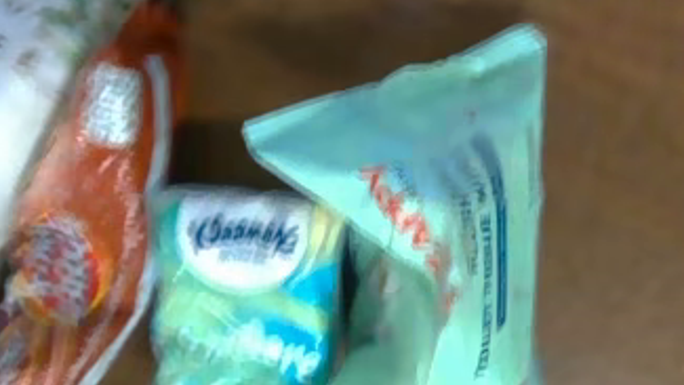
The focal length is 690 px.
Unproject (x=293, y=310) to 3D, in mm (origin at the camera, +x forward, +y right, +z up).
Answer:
(184, -13, -32)

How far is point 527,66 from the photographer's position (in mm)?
191

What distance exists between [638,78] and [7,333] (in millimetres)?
196

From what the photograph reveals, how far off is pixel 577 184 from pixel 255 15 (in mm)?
112

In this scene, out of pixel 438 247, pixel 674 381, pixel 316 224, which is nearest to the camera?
pixel 438 247

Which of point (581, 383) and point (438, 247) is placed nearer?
point (438, 247)

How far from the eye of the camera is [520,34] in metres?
0.195

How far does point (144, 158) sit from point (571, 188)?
0.410 ft

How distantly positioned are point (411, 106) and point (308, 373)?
3.03 inches

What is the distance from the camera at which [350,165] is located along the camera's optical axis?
0.547 ft

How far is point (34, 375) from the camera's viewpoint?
189 millimetres

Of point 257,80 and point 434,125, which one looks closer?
point 434,125

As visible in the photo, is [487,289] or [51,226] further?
[51,226]

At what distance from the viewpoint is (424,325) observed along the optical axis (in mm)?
163

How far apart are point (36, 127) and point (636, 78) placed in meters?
0.174

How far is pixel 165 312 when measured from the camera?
0.190m

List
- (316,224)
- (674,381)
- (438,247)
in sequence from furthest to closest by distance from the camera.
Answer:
1. (674,381)
2. (316,224)
3. (438,247)

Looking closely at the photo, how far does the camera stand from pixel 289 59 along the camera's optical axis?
0.216 meters

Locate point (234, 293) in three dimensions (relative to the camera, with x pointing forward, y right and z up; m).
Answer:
(0.184, -0.028, -0.027)

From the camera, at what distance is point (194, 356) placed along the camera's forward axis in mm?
190

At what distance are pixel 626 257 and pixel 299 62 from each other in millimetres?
118

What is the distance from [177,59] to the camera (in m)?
0.198

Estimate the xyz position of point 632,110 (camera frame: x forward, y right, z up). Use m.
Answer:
(0.205, 0.090, 0.025)
